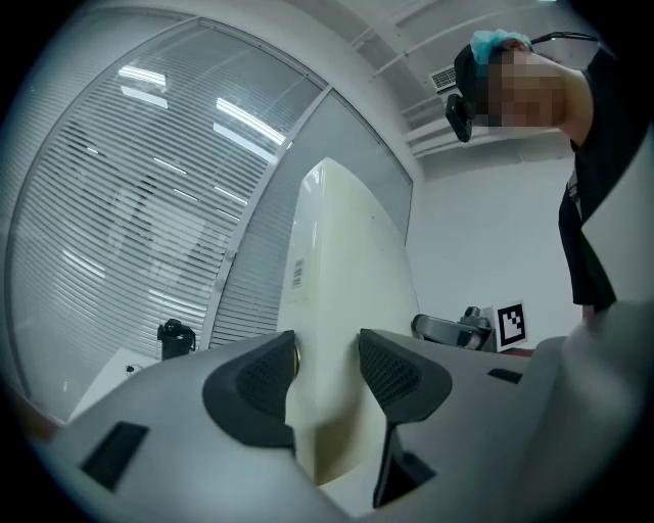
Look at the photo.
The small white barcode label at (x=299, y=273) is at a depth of 4.5 inches.
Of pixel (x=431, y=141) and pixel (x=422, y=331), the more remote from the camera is pixel (x=431, y=141).
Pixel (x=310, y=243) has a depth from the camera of 4.7 inches.
